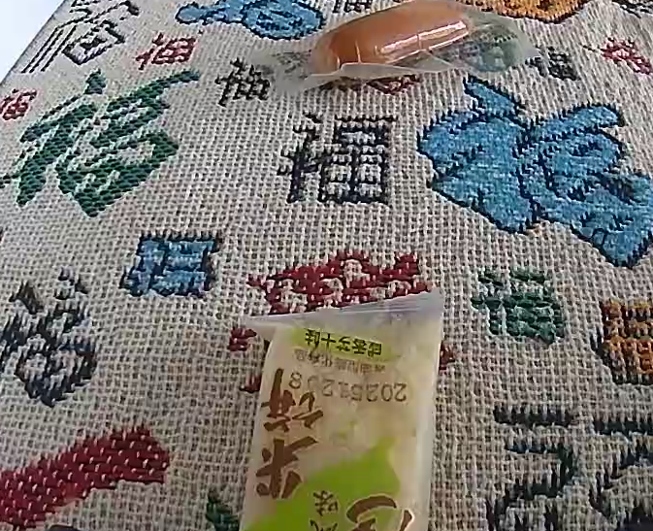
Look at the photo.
Q1. How far into the scene is the point at (x=312, y=489), counting from the camera? A rough figure will do.
A1. It's 9 centimetres away.

Q2. The point at (x=586, y=528) or the point at (x=520, y=279): which one is farther away from the camera?
A2. the point at (x=520, y=279)

Q3. Is the point at (x=526, y=78) or the point at (x=619, y=409) the nearer one?
A3. The point at (x=619, y=409) is in front.

Q4. how much farther is the point at (x=336, y=309) compared to the point at (x=386, y=447)
A rough figure will do.
A4. 4 centimetres farther.

